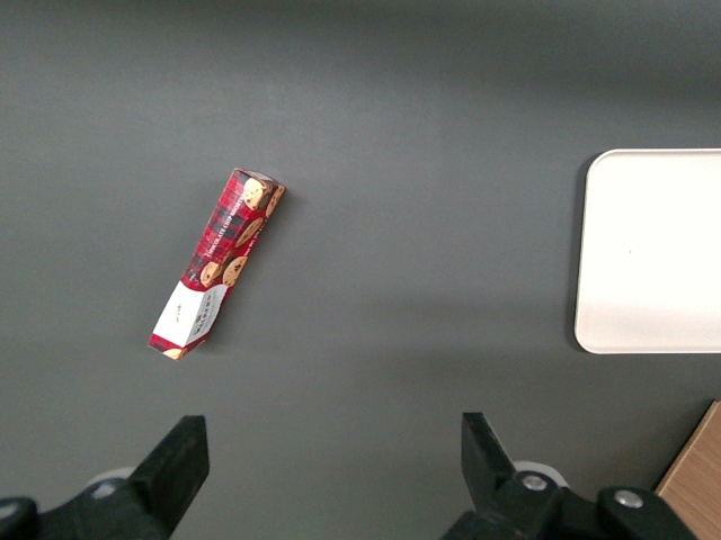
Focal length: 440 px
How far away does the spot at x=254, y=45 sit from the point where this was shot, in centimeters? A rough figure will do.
49
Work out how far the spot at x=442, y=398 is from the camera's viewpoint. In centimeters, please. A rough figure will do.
57
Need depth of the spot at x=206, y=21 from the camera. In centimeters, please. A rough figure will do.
48
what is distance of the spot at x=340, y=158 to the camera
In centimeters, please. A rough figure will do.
51
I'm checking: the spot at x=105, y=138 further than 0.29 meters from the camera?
yes
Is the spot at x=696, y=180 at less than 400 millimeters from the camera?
no
